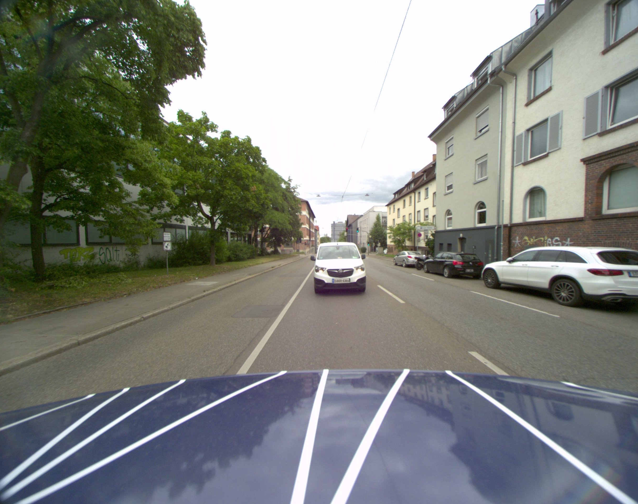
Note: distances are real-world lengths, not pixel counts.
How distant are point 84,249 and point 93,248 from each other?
1.57ft

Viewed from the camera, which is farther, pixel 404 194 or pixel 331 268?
pixel 404 194

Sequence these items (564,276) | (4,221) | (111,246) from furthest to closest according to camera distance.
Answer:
(111,246) → (564,276) → (4,221)

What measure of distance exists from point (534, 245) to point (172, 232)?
2398 centimetres

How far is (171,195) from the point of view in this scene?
9056 millimetres

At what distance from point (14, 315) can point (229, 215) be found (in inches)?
365

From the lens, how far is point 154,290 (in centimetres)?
906

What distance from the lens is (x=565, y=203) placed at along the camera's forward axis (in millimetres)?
10199

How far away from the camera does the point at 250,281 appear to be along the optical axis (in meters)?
12.9

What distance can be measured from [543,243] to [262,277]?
14.8 m

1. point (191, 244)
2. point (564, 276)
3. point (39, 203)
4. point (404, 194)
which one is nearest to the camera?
point (564, 276)

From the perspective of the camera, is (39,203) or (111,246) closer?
(39,203)

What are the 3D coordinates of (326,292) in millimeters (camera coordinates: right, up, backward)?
(265, -1520, -8960)

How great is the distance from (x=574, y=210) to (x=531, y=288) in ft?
18.6

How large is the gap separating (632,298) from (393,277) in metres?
8.69

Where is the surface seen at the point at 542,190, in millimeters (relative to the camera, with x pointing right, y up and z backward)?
(11201, 3085, -11605)

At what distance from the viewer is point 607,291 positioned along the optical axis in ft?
17.8

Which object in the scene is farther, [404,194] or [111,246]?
[404,194]

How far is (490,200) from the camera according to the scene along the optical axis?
49.4ft

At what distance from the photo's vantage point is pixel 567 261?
6.44m

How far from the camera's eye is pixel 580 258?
6.13m

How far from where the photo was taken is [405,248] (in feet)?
119

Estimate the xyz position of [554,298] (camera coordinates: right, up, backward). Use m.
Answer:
(6.64, -1.30, -6.54)
